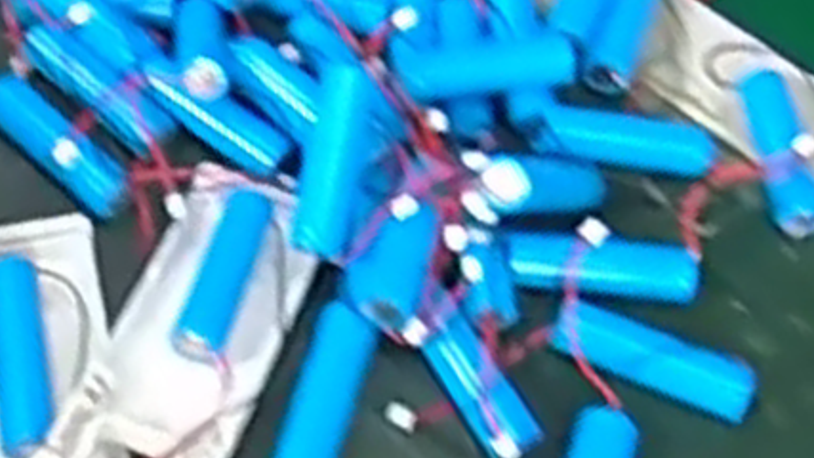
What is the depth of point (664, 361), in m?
0.377
